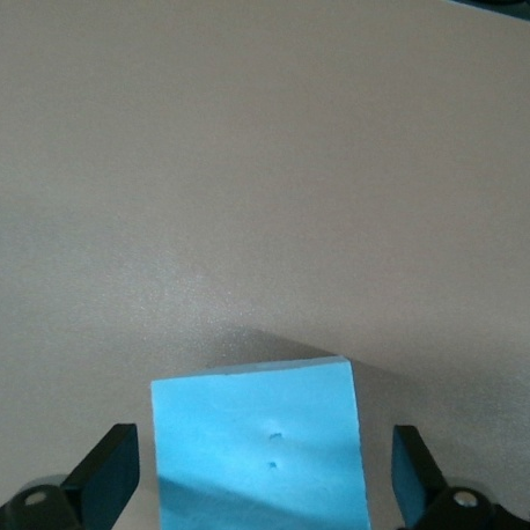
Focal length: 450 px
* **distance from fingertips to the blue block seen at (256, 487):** 33mm.
